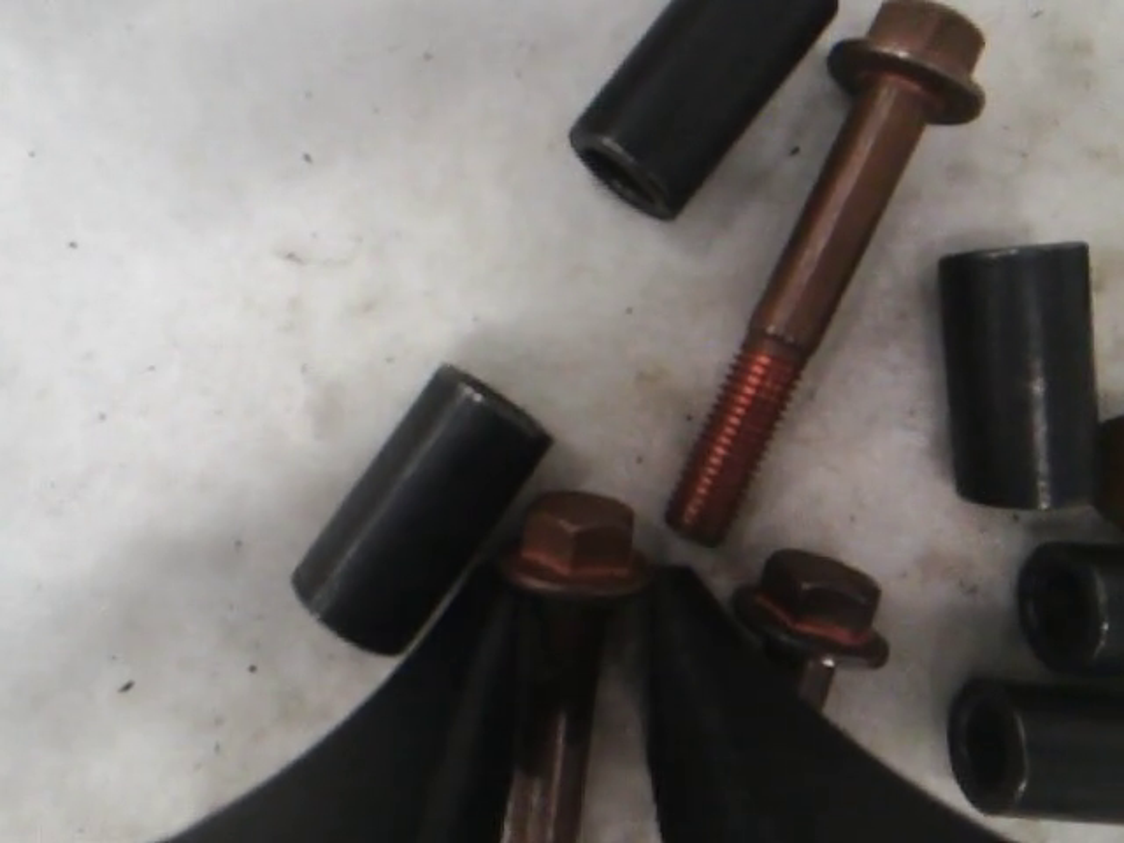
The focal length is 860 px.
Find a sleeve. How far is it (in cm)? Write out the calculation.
Location: (422, 510)
Edge pixels: (335, 631), (501, 398)
Apparent size = sqrt((501 - 335)**2 + (631 - 398)**2) = 286 px
Real size ~ 3.3 cm
Depth = focal length * real size / apparent size = 860 * 3.3 / 286 = 9.9 cm
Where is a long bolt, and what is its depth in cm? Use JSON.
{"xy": [826, 281], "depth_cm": 10.9}
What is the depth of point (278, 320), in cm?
11.2
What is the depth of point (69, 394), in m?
0.11
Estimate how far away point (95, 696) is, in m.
0.11
